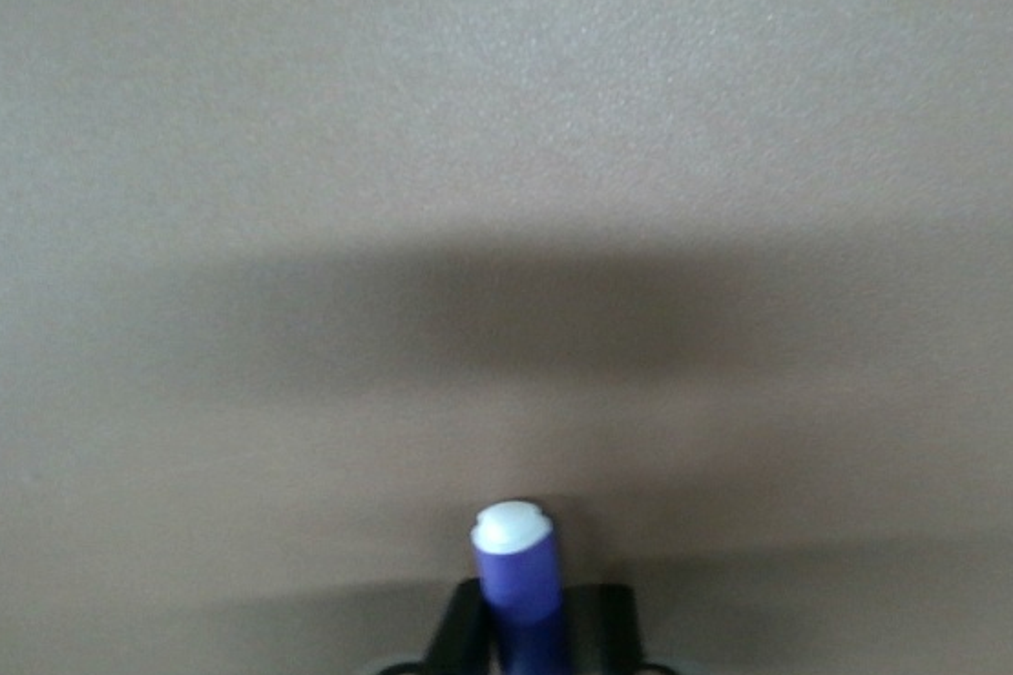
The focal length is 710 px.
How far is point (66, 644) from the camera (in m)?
0.153
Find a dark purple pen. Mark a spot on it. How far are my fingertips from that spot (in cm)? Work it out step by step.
Where the fingertips would meet: at (539, 625), depth ≈ 16.4 cm
Dark purple pen: at (524, 617), depth ≈ 13.5 cm
Forward = object depth − fingertip depth = 13.5 − 16.4 = -2.9 cm
Right of the fingertips ≈ -0.1 cm
Down from the fingertips ≈ -1.3 cm
Distance = √(forward² + right² + down²) = √((-2.9)² + (-0.1)² + (-1.3)²) = 3.2 cm
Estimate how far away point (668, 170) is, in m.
0.124
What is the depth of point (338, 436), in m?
0.139
